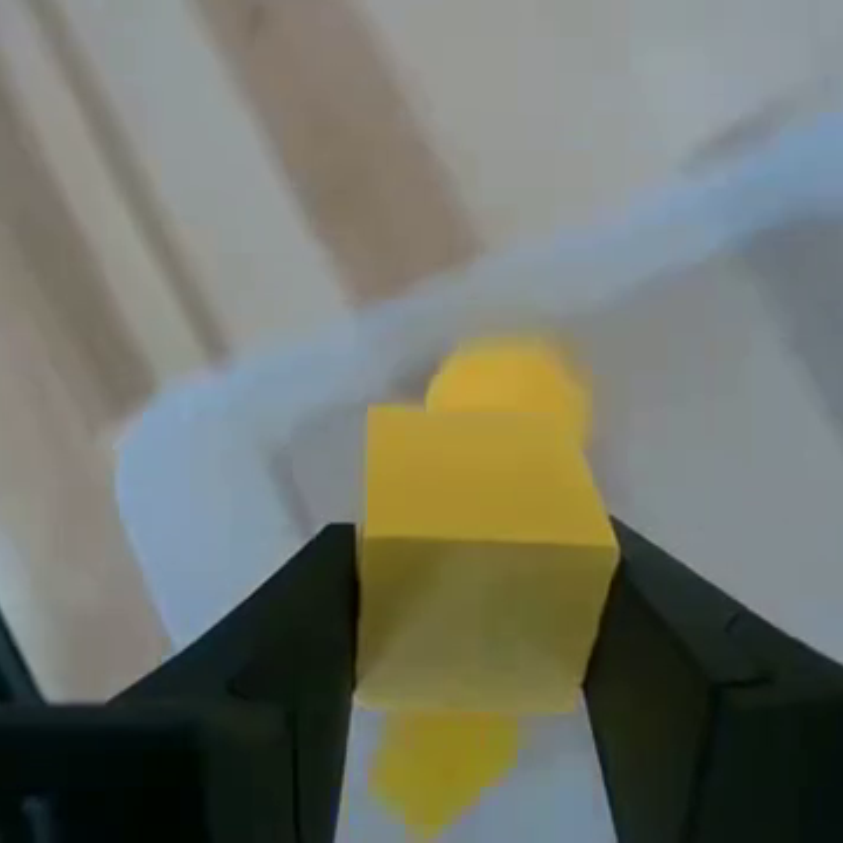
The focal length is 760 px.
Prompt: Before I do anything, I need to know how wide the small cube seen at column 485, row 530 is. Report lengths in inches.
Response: 1.1 inches.

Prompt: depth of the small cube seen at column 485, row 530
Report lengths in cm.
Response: 8.6 centimeters.

